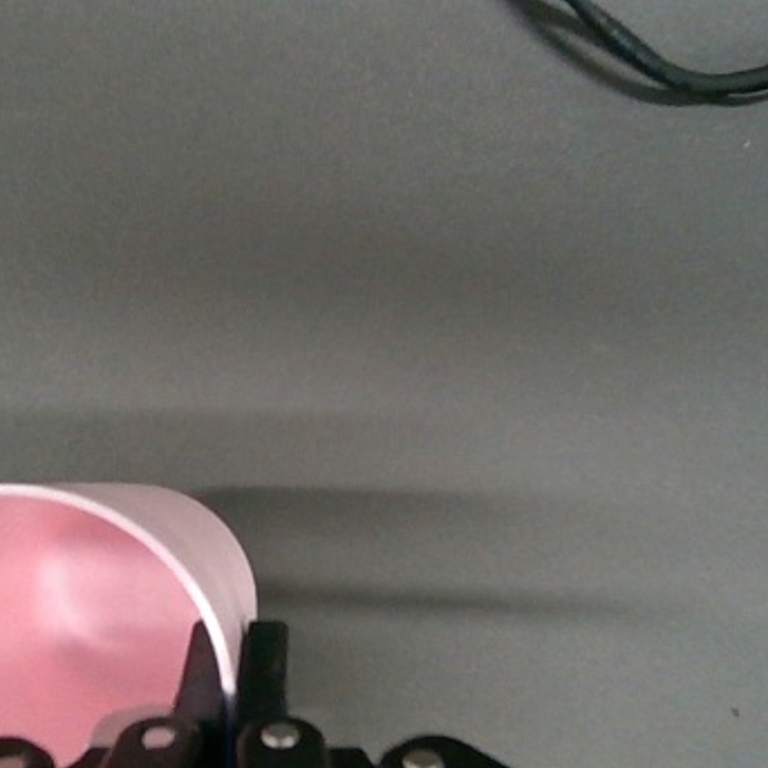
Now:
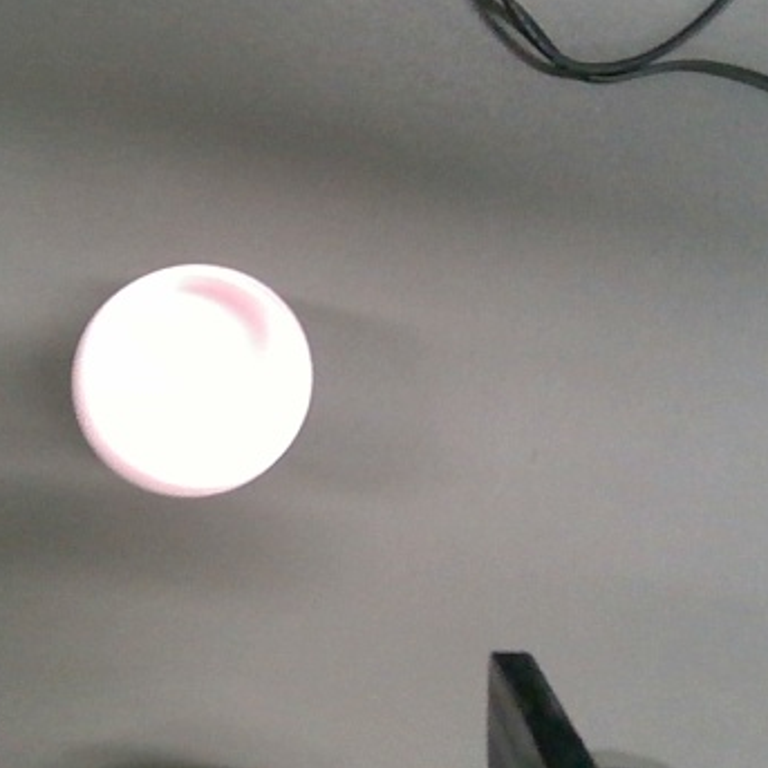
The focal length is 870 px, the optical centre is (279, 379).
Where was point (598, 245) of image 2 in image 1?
out of view
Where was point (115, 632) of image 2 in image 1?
out of view
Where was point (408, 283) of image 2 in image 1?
[484, 458]
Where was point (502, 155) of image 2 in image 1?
[604, 238]
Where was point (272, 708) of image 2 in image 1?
out of view
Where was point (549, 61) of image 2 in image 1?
[658, 83]
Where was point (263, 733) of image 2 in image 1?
out of view
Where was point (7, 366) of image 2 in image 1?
out of view
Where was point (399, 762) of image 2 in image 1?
out of view
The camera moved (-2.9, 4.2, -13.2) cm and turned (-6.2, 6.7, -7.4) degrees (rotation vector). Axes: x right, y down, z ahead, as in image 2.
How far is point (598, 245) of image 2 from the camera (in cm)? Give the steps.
Match in image 1: out of view, so can't triangulate
Depth by eye ≈ 37.5 cm
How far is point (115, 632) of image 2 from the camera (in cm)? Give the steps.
Match in image 1: out of view, so can't triangulate
Depth by eye ≈ 38.7 cm
